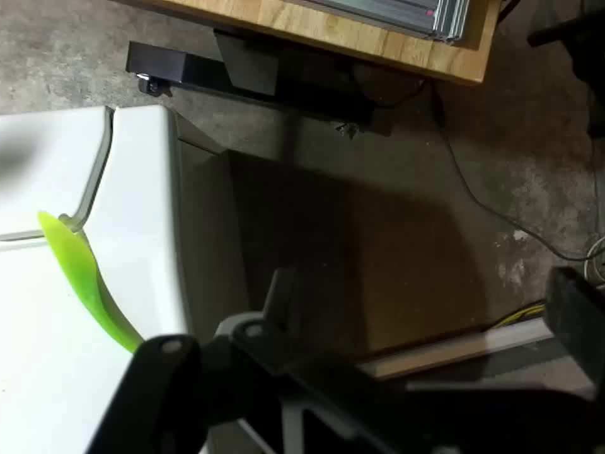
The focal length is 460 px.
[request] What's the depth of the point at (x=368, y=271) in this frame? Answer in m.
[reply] 1.400 m or so.
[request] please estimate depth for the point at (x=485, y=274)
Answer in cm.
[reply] Depth: 143.0 cm.
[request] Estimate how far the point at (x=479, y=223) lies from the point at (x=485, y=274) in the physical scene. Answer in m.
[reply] ~0.165 m
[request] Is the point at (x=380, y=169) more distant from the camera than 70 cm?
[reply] yes
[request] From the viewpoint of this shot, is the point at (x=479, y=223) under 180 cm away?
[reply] yes
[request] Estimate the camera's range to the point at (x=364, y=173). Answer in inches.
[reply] It's about 54.2 in away.
